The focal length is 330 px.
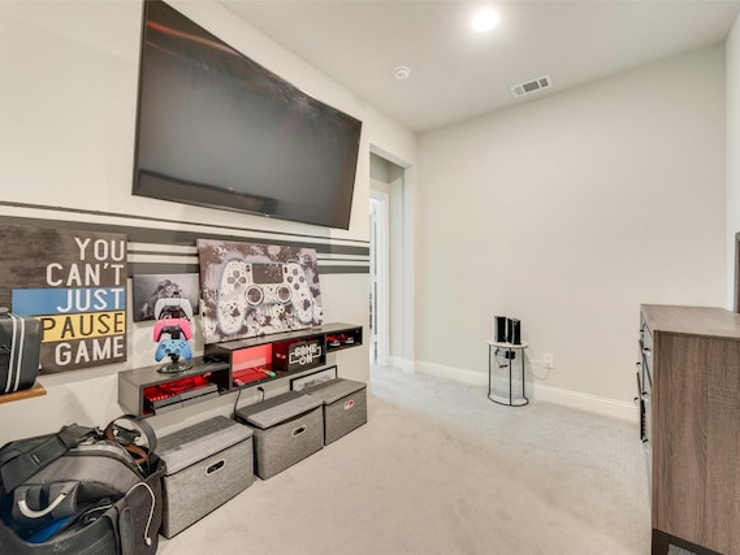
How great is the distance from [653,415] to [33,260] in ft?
8.69

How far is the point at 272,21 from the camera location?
7.09 ft

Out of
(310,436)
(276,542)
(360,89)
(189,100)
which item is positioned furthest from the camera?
(360,89)

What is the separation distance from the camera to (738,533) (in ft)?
3.90

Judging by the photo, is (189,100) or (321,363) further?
(321,363)

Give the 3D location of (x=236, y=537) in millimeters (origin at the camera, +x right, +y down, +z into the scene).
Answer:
(-593, 1151, 1459)

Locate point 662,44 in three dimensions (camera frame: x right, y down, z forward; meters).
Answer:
(2.08, -1.65, 2.34)

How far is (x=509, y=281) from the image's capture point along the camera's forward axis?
3247 millimetres

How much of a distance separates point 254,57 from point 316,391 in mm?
2364

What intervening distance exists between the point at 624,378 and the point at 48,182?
391 centimetres

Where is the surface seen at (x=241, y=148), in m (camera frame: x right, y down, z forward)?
(-0.80, -0.80, 2.05)

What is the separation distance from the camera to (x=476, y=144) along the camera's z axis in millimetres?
3416

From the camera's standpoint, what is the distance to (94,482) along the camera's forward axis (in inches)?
46.3

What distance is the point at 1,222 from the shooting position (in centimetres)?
135

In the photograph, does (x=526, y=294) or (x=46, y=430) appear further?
(x=526, y=294)

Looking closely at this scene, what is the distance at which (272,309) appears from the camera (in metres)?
2.27

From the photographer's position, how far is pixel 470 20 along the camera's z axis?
211 centimetres

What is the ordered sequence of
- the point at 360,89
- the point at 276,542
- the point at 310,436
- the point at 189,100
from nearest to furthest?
the point at 276,542, the point at 189,100, the point at 310,436, the point at 360,89

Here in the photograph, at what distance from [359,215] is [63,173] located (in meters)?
2.07

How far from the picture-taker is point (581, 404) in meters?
2.86

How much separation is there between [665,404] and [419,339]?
2630mm

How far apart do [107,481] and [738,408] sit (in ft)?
7.56

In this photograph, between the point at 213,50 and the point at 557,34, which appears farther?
the point at 557,34
